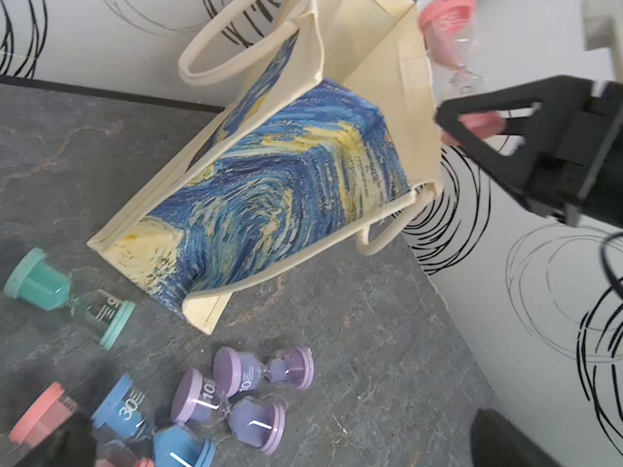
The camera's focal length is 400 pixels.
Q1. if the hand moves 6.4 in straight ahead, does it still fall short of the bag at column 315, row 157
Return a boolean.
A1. True

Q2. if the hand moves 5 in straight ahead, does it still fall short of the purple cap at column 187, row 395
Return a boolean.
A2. True

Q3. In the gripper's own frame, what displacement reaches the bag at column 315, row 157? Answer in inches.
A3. In the gripper frame, the offset from the fingertips to the bag at column 315, row 157 is 1.1 in to the right, 1.5 in down and 9.9 in forward.

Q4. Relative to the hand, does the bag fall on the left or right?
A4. Pretty sure it's right.

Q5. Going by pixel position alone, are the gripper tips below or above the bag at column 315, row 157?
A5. The gripper tips appear below the bag at column 315, row 157 in the photo.

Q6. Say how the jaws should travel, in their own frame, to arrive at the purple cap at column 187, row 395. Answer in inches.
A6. Measured from the fingertips in the tool frame, the purple cap at column 187, row 395 lies 3.3 in to the left, 8.7 in down and 7.1 in forward.

